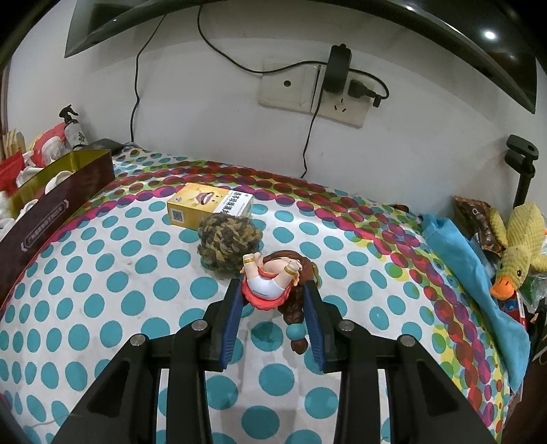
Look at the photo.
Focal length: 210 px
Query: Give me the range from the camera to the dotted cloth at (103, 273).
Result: Around 6.0 in.
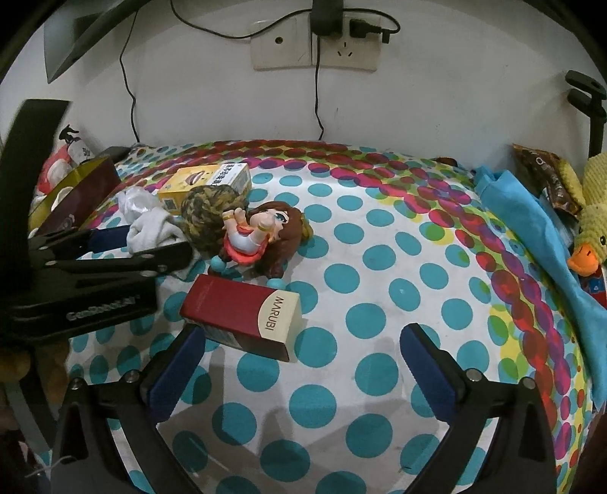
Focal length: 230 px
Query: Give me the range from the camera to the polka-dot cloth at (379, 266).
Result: Around 6.4 in.
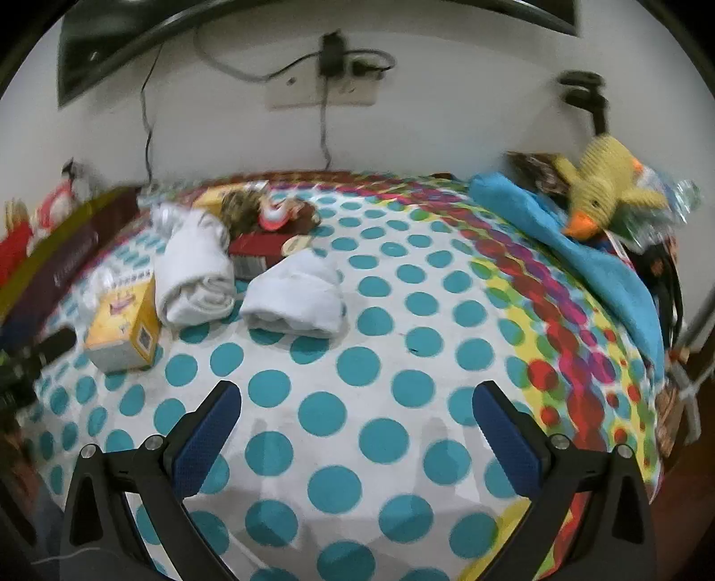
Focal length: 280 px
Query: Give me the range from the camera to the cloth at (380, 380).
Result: Around 5.9 in.
